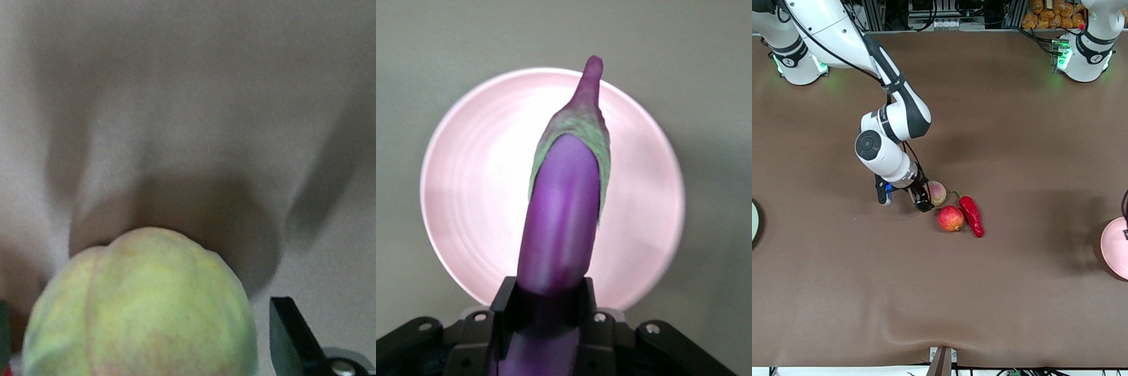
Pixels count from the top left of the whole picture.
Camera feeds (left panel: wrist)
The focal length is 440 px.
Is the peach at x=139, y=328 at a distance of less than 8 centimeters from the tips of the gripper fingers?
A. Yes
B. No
A
